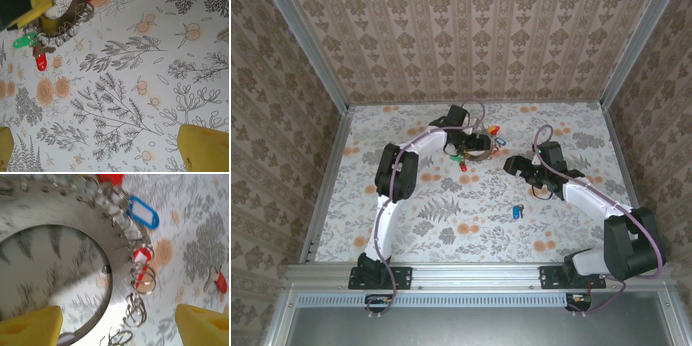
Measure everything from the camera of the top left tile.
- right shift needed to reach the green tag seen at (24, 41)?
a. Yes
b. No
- b.
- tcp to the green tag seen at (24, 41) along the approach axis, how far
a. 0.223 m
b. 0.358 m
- a.
